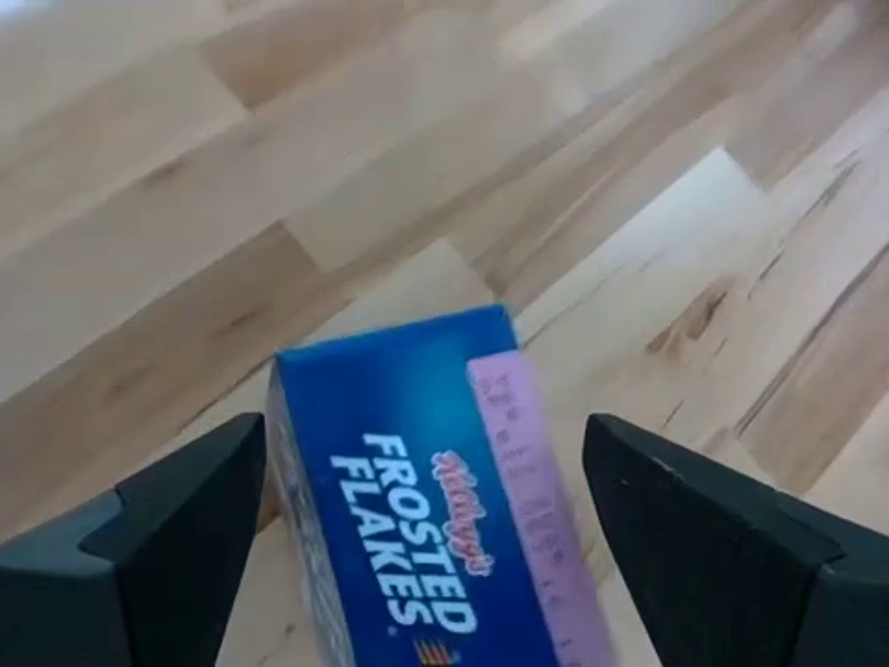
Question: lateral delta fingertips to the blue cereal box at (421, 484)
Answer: 0.003 m to the left.

